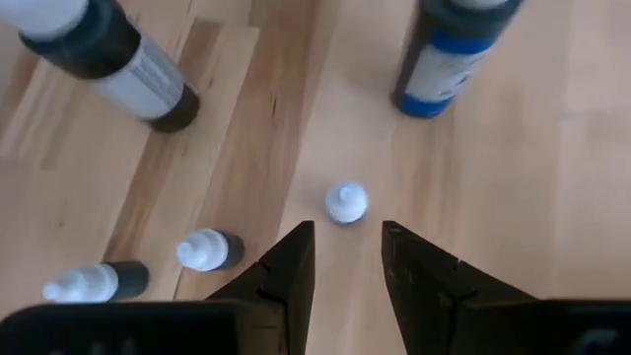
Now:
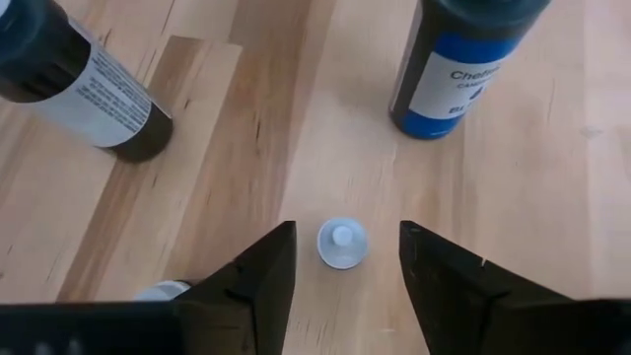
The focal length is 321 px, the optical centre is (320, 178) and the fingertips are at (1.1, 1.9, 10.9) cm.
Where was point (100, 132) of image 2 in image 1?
[143, 106]
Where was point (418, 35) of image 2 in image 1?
[414, 31]
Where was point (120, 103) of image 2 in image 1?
[162, 82]
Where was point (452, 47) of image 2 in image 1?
[441, 42]
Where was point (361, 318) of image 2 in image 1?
[358, 271]
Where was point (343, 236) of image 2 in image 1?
[348, 195]
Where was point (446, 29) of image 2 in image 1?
[436, 28]
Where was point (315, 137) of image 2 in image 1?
[325, 113]
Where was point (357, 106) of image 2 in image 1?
[362, 84]
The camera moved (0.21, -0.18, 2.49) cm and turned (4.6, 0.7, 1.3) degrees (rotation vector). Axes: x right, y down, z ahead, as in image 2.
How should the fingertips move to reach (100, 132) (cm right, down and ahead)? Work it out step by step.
Match in image 1: (143, 106)
Lens distortion: small
With the camera's turn undone = (143, 106) rotated by (-4.6, -0.7, -1.3) degrees = (139, 136)
Shift in x = 139 - 100 = 39 px
Pixels from centre = 139 - 320 = -181 px
Depth = (focal length * move right - pixels from centre * move ahead) / shift = (321 * 0.21 - (-181) * 2.49) / 39 = (67.41 - (-450.69)) / 39 = 518.1 / 39 = 13.3 cm
Right of the camera ~ -9.3 cm
Down from the camera ~ -1.9 cm
From the fingertips = (right, down, depth) - fingertips = (-9.3, -1.9, 13.3) - (1.1, 1.9, 10.9) = (-10.4, -3.8, 2.4) cm
Between the fingers? no
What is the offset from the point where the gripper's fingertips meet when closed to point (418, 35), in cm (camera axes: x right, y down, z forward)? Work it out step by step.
Match in image 1: (414, 31)
Lens distortion: small, but the point shifts too little to triangulate reliably
Depth ~ 10.3 cm
Right of the camera = (x - centre x) * depth / focal length = (418 - 320) * 10.3 / 321 = 3.1 cm
Down from the camera = (y - centre y) * depth / focal length = (35 - 178) * 10.3 / 321 = -4.6 cm
From the fingertips = (right, down, depth) - fingertips = (3.1, -4.6, 10.3) - (1.1, 1.9, 10.9) = (2.0, -6.5, -0.6) cm
Between the fingers? no
